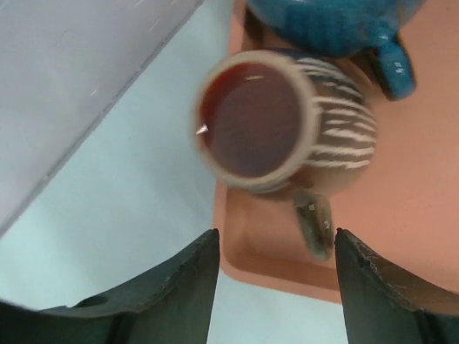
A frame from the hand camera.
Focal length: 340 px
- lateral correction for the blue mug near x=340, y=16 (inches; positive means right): +0.9
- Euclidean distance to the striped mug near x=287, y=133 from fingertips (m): 0.065
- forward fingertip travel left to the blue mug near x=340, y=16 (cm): 4.3
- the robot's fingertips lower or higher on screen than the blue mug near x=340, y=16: lower
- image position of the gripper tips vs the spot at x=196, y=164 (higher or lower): lower
